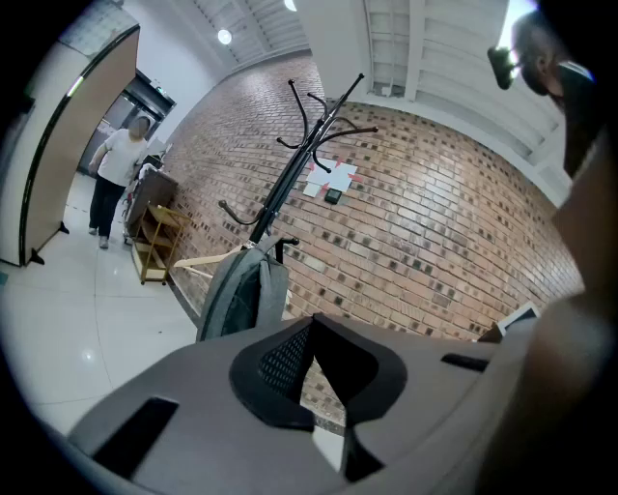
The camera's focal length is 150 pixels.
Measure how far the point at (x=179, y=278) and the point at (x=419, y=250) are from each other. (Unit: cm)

197.7cm

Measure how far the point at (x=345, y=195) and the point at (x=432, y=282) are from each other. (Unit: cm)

69.8cm

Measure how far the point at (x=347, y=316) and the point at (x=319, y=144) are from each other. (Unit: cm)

79.2cm

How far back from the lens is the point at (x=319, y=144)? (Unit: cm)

44.1cm

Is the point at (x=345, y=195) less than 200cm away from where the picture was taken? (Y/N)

Y

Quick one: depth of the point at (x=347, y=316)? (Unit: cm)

71.6cm

